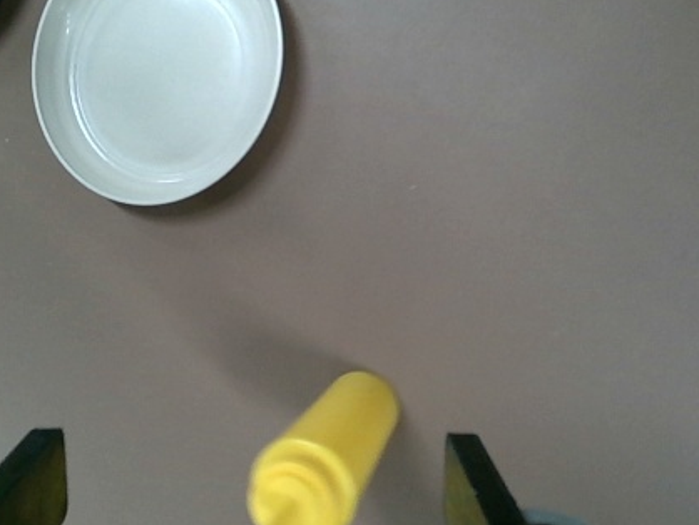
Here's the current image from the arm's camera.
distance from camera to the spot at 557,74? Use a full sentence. The distance from the camera to the spot at 557,74 is 0.385 m.
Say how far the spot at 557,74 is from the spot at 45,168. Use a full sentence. The spot at 557,74 and the spot at 45,168 are 0.375 m apart.
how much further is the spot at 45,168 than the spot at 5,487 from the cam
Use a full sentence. The depth of the spot at 45,168 minus the depth of the spot at 5,487 comes out to 0.363 m.
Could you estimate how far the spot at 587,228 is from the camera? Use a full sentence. The range from the camera to the spot at 587,228 is 0.388 m.
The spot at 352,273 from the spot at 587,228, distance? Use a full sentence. The estimated distance from the spot at 587,228 to the spot at 352,273 is 0.146 m.
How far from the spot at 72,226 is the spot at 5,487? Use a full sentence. Measured point to point, the spot at 5,487 and the spot at 72,226 are 0.395 m apart.
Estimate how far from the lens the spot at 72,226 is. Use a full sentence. The z-distance from the camera to the spot at 72,226 is 0.481 m.
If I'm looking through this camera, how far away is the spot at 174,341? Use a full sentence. Seen from the camera, the spot at 174,341 lies at a depth of 0.464 m.
